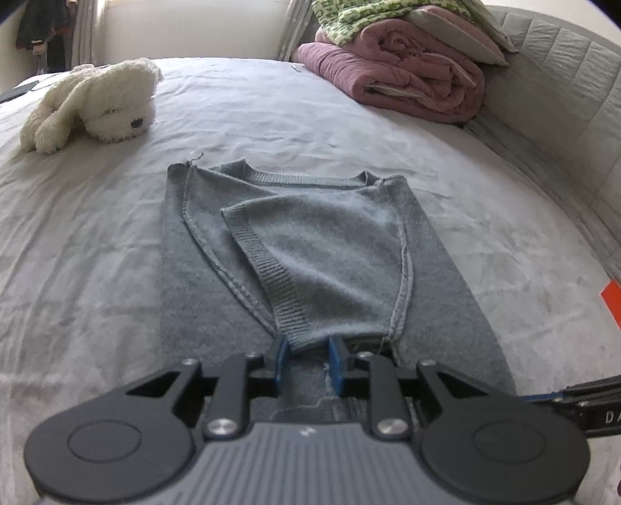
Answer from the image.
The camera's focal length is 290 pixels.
Is the separation between the point at (480, 144) and the camera under 0.44 m? no
How far from the camera would you say the point at (273, 165) is? about 0.331 m
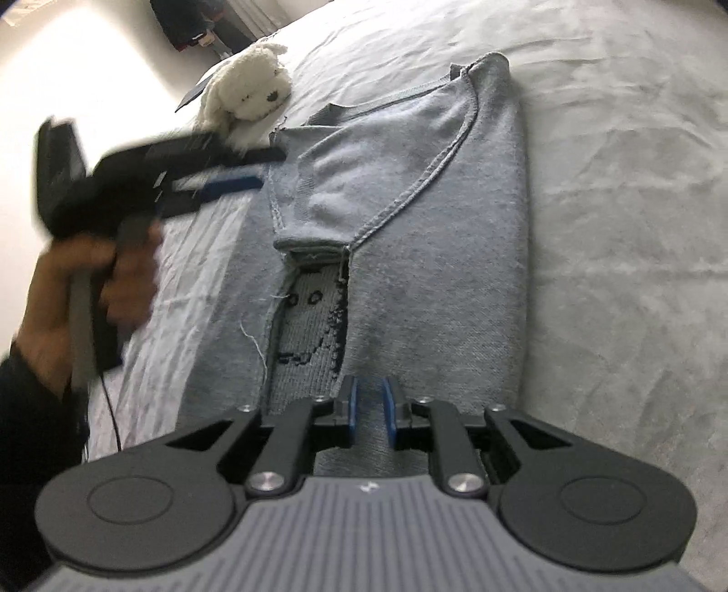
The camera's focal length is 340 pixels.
Is the separation between the point at (452, 149) and the camera under 0.3 m? yes
How far from the camera would you say the point at (284, 35) is? about 0.910 m
